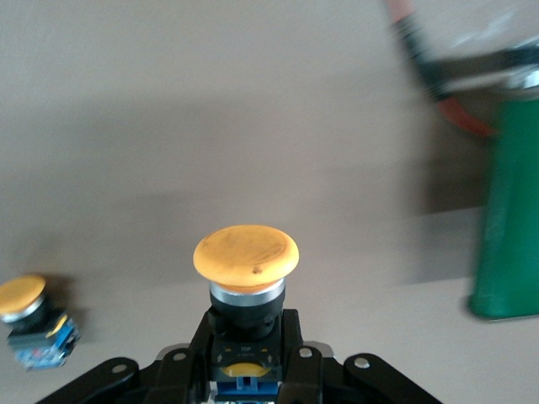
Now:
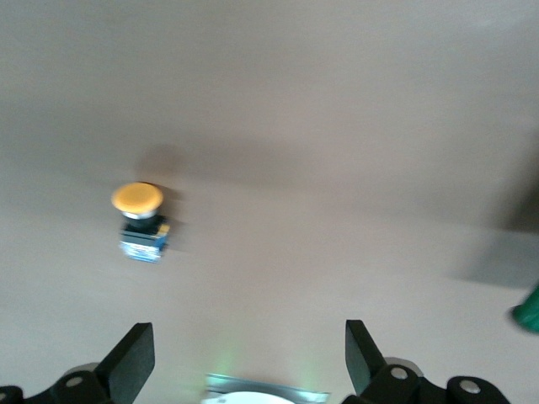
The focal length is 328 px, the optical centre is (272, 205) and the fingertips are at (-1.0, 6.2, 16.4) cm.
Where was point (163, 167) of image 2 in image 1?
[41, 252]
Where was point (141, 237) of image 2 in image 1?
[33, 339]
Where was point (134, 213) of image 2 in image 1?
[13, 312]
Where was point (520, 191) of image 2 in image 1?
[423, 166]
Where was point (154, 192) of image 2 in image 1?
[36, 282]
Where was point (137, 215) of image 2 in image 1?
[18, 314]
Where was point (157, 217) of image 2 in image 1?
[46, 310]
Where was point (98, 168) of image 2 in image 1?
out of view
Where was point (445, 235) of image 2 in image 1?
[370, 238]
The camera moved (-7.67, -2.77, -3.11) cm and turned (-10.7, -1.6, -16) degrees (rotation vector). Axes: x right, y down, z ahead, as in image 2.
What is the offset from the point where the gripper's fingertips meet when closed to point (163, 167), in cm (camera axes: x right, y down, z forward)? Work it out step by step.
Match in image 1: (41, 252)
Lens distortion: small
With the camera's turn undone = (41, 252) rotated by (10.7, 1.6, 16) degrees = (57, 127)
Disparity in x = 57 - 163 = -106 px
Pixels from centre = 57 - 272 = -215 px
Depth = (focal length * move right - pixels from centre * move ahead) / disparity = (328 * (-7.67) - (-215) * (-3.11)) / (-106) = (-2515.76 - 668.65) / (-106) = -3184.41 / (-106) = 30.0 cm
Right of the camera = (x - centre x) * depth / focal length = (163 - 272) * 30.0 / 328 = -10.0 cm
Down from the camera = (y - centre y) * depth / focal length = (167 - 205) * 30.0 / 328 = -3.5 cm
Offset = (right, down, depth) - fingertips = (-10.0, -3.5, 30.0) - (-1.0, 6.2, 16.4) = (-9.0, -9.7, 13.6) cm
Between the fingers? no
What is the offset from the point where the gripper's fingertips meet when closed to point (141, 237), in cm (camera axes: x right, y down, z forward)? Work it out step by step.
Match in image 1: (33, 339)
Lens distortion: small
With the camera's turn undone = (33, 339) rotated by (10.7, 1.6, 16) degrees = (37, 206)
Disparity in x = 37 - 141 = -104 px
Pixels from centre = 37 - 272 = -235 px
Depth = (focal length * move right - pixels from centre * move ahead) / disparity = (328 * (-7.67) - (-235) * (-3.11)) / (-104) = (-2515.76 - 730.85) / (-104) = -3246.61 / (-104) = 31.2 cm
Right of the camera = (x - centre x) * depth / focal length = (141 - 272) * 31.2 / 328 = -12.5 cm
Down from the camera = (y - centre y) * depth / focal length = (237 - 205) * 31.2 / 328 = 3.0 cm
Offset = (right, down, depth) - fingertips = (-12.5, 3.0, 31.2) - (-1.0, 6.2, 16.4) = (-11.5, -3.2, 14.8) cm
Between the fingers? no
